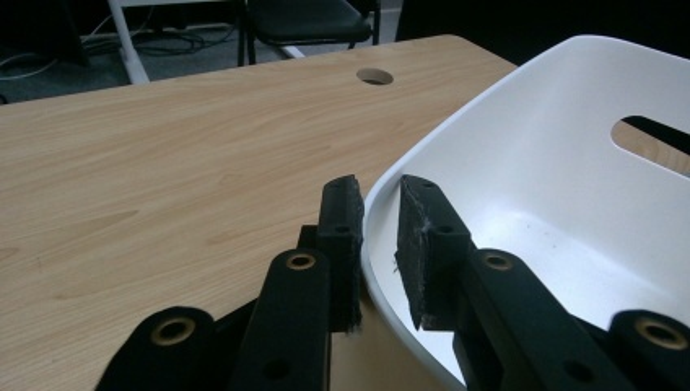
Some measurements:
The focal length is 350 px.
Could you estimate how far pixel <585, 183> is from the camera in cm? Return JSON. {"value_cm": 24.8}
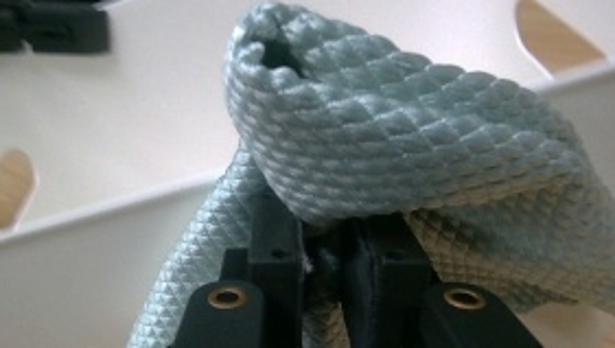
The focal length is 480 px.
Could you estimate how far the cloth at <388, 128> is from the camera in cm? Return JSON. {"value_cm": 8.1}
